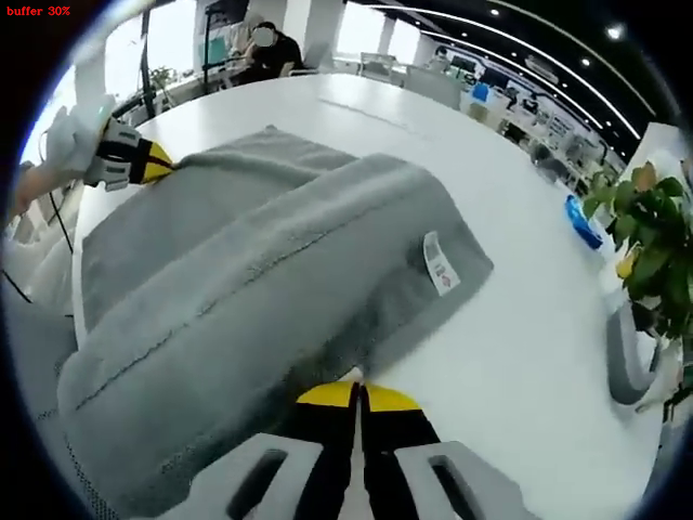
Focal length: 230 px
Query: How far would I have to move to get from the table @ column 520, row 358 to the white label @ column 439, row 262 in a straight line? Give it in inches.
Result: Approximately 4.2 in.
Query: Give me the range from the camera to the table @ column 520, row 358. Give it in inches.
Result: Approximately 5.6 in.
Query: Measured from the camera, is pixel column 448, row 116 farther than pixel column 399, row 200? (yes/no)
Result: Yes.
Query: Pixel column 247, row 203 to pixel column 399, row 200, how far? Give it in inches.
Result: Approximately 5.2 in.
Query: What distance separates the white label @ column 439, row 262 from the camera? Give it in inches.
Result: Approximately 6.7 in.
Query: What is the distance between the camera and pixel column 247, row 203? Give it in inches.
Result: Approximately 7.2 in.
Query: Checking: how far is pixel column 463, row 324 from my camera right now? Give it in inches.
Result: Approximately 6.0 in.
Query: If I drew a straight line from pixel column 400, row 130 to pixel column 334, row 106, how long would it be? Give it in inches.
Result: Approximately 6.7 in.
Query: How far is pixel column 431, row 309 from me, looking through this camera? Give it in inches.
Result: Approximately 6.0 in.
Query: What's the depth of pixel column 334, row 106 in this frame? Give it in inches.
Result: Approximately 16.0 in.
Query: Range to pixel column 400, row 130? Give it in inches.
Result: Approximately 14.2 in.
